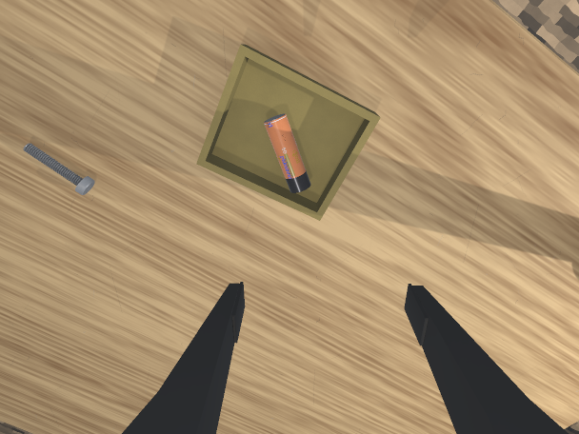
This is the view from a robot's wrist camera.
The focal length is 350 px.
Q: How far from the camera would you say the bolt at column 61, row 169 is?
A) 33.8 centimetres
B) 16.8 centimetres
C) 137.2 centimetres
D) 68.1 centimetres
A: A
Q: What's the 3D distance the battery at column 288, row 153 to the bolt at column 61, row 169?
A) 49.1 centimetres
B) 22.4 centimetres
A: B
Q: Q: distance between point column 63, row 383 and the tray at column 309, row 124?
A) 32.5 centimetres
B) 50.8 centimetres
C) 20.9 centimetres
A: B
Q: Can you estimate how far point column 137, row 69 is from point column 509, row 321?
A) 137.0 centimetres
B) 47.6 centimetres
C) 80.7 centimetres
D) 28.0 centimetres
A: B
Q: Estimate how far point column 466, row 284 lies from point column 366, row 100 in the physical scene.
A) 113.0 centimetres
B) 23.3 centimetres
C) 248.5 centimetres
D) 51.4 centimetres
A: B
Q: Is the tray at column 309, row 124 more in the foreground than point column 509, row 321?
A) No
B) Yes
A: B
